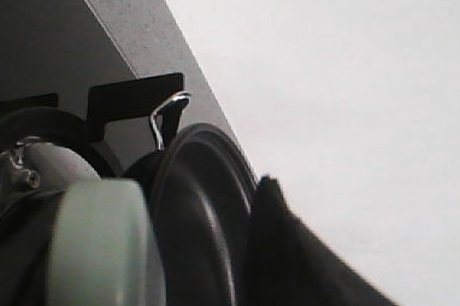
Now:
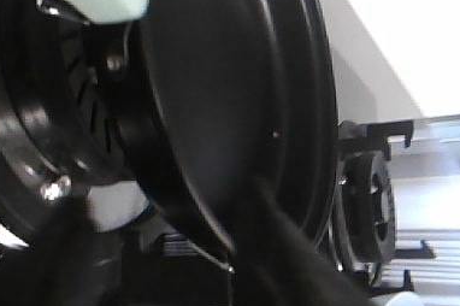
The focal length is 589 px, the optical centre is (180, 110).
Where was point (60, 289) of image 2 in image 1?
on the gripper
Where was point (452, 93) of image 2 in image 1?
out of view
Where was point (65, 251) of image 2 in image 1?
on the gripper
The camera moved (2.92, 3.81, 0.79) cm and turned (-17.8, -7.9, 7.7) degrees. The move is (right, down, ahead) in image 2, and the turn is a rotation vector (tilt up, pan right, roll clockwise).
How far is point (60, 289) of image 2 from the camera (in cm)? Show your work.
In image 1: it moves with the camera, so can't triangulate
Estimated depth ≈ 9.0 cm
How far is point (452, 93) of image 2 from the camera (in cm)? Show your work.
In image 1: out of view, so can't triangulate
Estimated depth ≈ 109.5 cm
